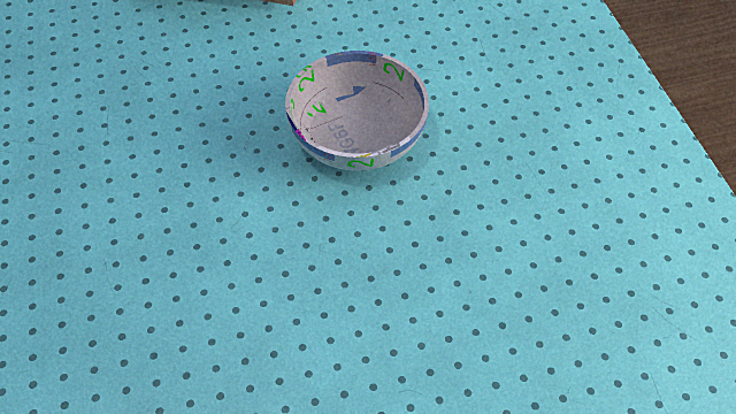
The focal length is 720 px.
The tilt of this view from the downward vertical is 34 degrees.
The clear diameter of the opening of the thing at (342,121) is 76 millimeters.
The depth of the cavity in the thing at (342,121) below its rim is 24 millimeters.
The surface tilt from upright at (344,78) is 29 degrees.
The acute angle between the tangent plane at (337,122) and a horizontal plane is 0 degrees.
